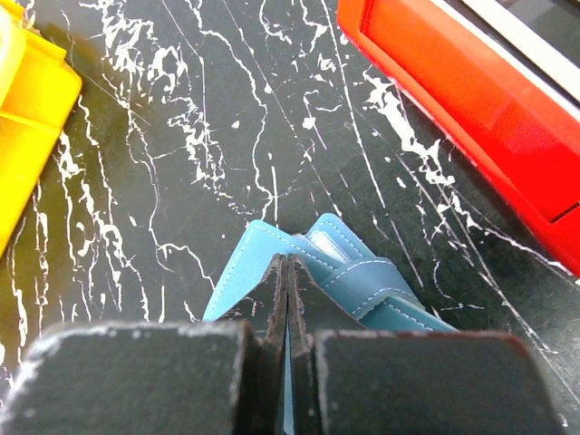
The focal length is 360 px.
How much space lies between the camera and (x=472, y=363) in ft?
0.106

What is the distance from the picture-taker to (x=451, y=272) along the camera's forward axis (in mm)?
120

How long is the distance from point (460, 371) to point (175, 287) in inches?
6.80

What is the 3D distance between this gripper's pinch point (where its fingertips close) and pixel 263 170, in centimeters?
4.8

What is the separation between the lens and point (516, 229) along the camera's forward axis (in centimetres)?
11.2

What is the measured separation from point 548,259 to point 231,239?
12.5 cm

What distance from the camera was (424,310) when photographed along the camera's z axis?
0.120m

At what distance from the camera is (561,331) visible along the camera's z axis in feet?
0.336

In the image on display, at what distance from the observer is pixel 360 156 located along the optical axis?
5.63 inches

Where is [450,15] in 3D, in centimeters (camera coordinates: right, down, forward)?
(4.0, -5.3, 9.0)

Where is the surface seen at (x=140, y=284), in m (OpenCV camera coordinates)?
(-0.086, 0.035, 0.199)

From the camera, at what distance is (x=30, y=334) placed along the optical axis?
254 millimetres

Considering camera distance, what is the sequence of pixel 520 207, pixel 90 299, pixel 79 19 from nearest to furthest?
pixel 520 207 < pixel 90 299 < pixel 79 19

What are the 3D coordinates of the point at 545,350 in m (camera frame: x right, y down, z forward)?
(0.074, 0.038, 0.104)

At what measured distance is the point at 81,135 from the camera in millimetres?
259

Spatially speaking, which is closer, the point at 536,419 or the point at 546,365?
the point at 536,419

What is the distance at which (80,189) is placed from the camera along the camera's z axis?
247mm

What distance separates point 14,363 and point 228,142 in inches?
9.37

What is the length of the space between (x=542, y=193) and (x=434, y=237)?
4.5 centimetres

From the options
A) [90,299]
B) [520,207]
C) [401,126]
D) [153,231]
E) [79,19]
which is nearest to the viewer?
[520,207]

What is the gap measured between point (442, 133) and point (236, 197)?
0.096 meters

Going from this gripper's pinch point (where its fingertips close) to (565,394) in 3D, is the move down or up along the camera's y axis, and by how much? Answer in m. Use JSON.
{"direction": "down", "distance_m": 0.030}

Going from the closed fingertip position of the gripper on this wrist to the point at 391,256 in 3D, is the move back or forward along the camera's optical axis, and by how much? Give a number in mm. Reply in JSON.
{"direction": "back", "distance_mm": 18}

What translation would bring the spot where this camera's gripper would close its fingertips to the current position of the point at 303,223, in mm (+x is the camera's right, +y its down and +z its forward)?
(6, -19, 3)

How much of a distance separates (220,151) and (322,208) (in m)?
0.068

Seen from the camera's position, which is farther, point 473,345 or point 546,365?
point 546,365
